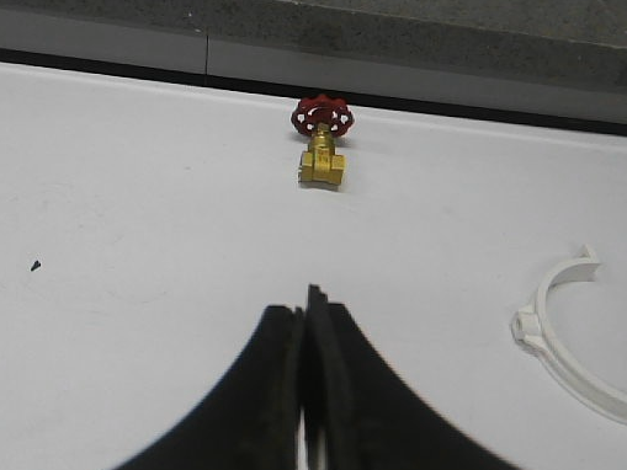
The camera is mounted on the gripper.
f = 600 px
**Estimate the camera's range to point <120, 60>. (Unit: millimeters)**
551

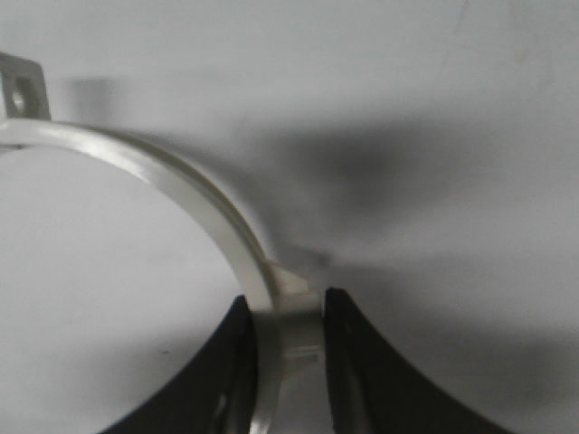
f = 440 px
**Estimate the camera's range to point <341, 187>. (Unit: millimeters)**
148

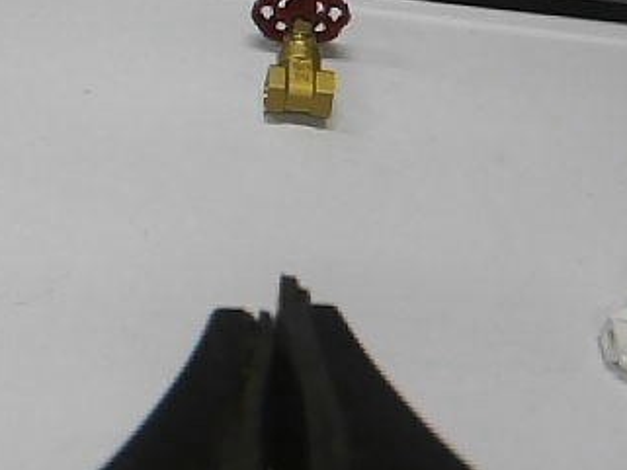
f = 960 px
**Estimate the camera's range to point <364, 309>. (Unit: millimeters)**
415

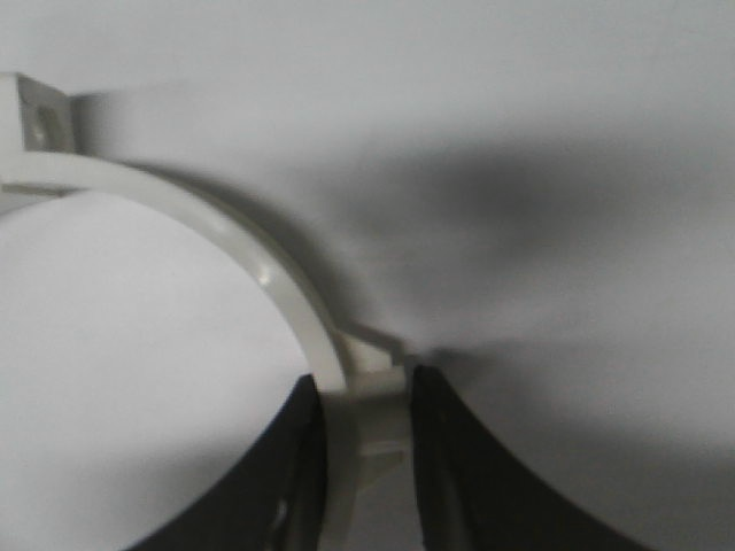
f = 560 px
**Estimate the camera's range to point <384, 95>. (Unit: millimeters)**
130

